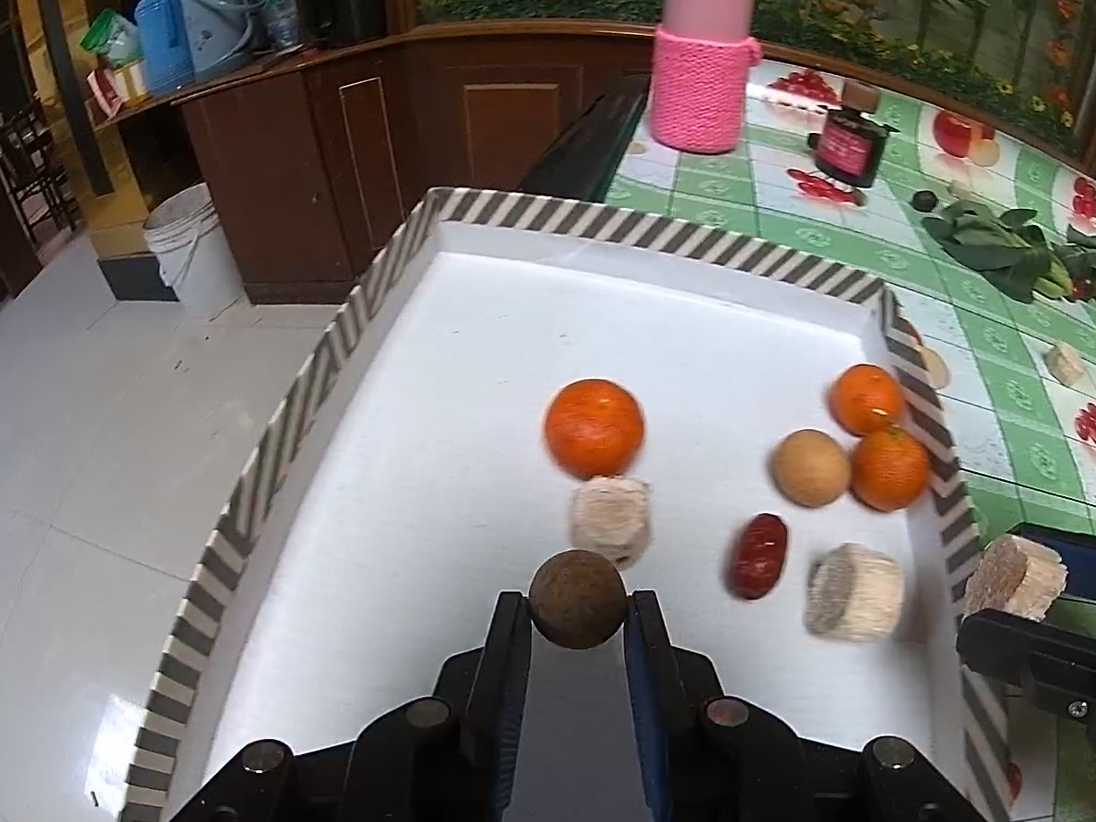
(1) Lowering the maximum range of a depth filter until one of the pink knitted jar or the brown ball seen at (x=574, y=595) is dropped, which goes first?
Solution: the pink knitted jar
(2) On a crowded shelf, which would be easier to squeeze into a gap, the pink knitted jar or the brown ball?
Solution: the brown ball
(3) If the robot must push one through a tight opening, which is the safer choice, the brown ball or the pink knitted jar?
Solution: the brown ball
